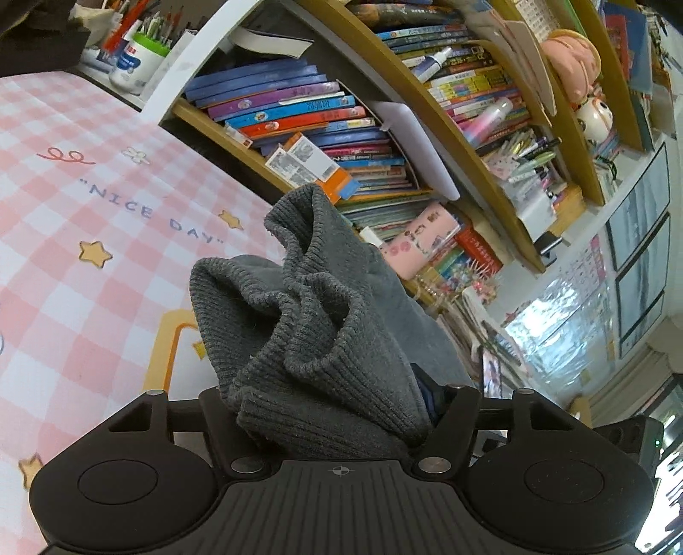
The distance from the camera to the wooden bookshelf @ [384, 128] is 51.5 centimetres.
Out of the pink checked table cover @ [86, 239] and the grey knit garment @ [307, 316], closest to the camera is the grey knit garment.
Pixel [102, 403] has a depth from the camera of 10.9 centimetres.
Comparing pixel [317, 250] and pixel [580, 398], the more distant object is pixel [580, 398].
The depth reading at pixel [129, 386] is 12.7 centimetres.
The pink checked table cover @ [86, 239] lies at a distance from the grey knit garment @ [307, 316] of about 18.4 centimetres.
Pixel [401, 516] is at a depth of 4.6 centimetres.
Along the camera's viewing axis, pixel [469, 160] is 56.6 centimetres out.
